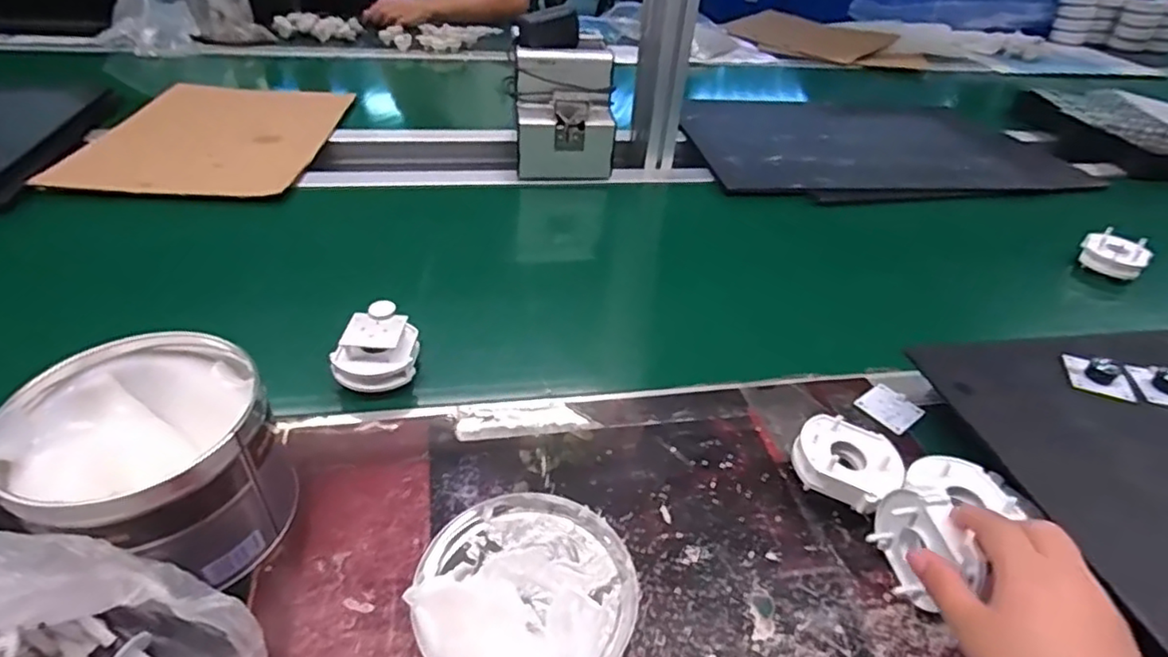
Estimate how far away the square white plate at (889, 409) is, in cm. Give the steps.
Endpoints: (866, 392), (913, 425)
True size ≈ 4.8 cm
Size in pixels = √((913 - 866)² + (425 - 392)²) = 57 px
Focal length ≈ 630 px
Distance = focal length · true size / size in pixels = 630 · 4.8 / 57 = 53.1 cm
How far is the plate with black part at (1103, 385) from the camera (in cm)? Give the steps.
Endpoints: (1061, 355), (1137, 401)
True size ≈ 7.2 cm
Size in pixels = √((1137 - 1061)² + (401 - 355)²) = 89 px
Distance = focal length · true size / size in pixels = 630 · 7.2 / 89 = 51.0 cm
